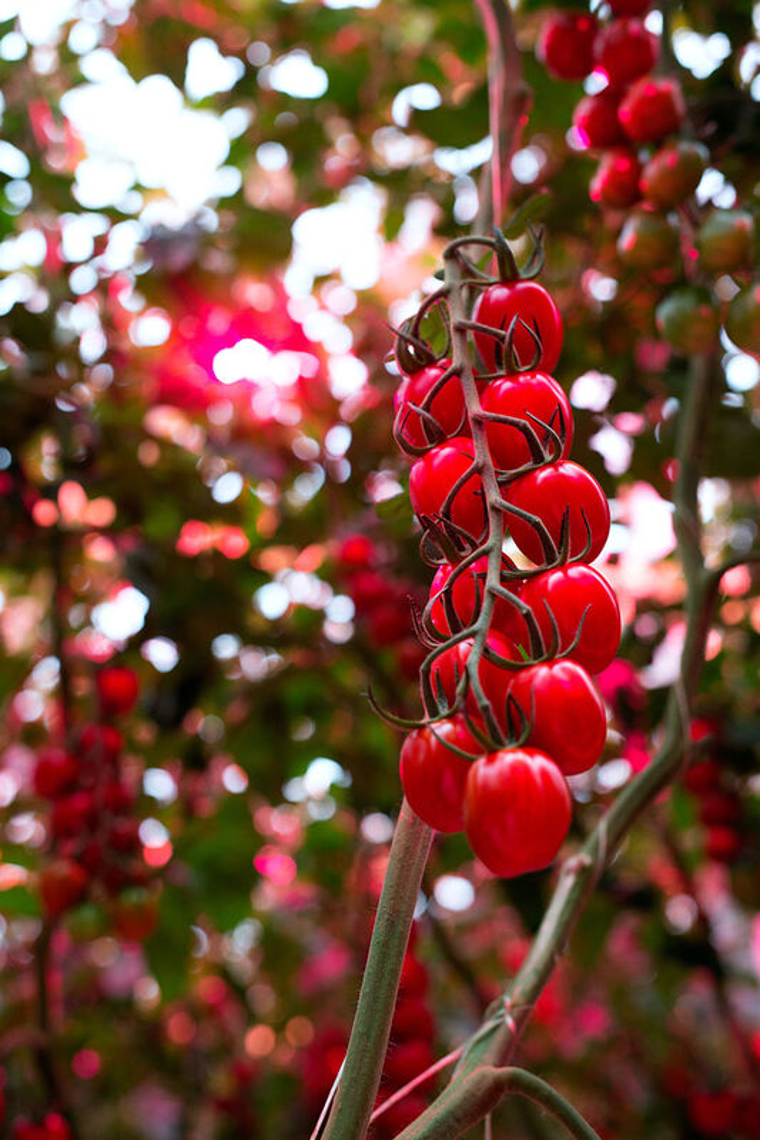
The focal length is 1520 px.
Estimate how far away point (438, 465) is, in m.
0.450
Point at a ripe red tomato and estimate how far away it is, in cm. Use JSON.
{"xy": [516, 811], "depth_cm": 38.5}
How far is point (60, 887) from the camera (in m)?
0.966
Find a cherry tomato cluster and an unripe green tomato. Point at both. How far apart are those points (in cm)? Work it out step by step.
Cherry tomato cluster: pixel (515, 613), depth ≈ 43.2 cm
Unripe green tomato: pixel (673, 173), depth ≈ 69.8 cm
Gap across the image ≈ 21.7 cm
Depth gap = 69.8 − 43.2 = 26.6 cm
Distance = √(gap across the image² + depth gap²) = √(21.7² + 26.6²) = 34.3 cm
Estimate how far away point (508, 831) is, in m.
0.391
